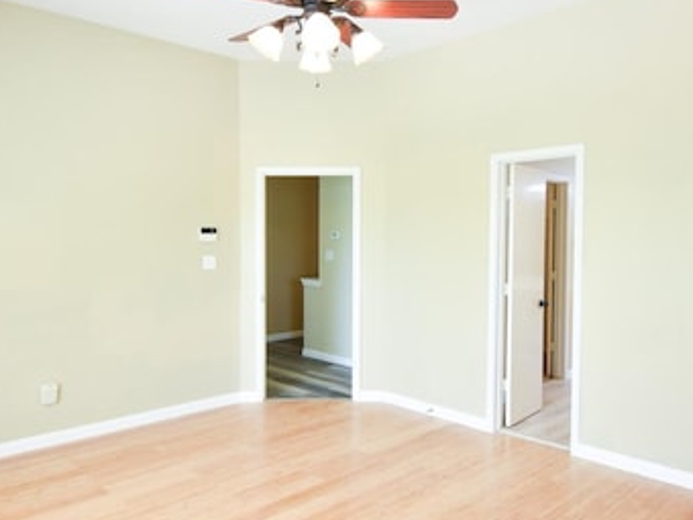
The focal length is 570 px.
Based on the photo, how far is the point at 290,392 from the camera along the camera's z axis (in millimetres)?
5616

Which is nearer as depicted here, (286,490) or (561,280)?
(286,490)

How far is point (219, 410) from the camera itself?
5041 mm

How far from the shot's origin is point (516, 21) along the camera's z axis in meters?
4.13

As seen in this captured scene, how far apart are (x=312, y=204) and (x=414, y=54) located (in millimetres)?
3972

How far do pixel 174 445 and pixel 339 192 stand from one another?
3379 mm

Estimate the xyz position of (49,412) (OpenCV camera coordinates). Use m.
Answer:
(-2.11, 1.10, 4.26)

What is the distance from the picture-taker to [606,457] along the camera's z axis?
3738 mm

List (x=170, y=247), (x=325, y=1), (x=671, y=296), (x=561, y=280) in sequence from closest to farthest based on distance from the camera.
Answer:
(x=325, y=1)
(x=671, y=296)
(x=170, y=247)
(x=561, y=280)

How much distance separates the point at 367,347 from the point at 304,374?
135 cm

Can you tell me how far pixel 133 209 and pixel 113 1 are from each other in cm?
150

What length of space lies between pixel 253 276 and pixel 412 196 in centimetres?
159

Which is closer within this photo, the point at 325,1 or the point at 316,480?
the point at 325,1

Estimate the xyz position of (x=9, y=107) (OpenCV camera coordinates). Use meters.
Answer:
(-2.27, -1.03, 3.99)

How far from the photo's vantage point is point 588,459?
3808mm

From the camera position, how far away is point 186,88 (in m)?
4.84

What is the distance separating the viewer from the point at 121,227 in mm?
4531

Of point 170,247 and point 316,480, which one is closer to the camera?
point 316,480

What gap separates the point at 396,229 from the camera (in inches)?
199

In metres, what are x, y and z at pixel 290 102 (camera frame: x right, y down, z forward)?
(-0.48, -1.39, 5.11)

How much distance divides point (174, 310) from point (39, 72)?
2.02 metres

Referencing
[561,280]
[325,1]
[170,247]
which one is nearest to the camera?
[325,1]

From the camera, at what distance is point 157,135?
470 cm
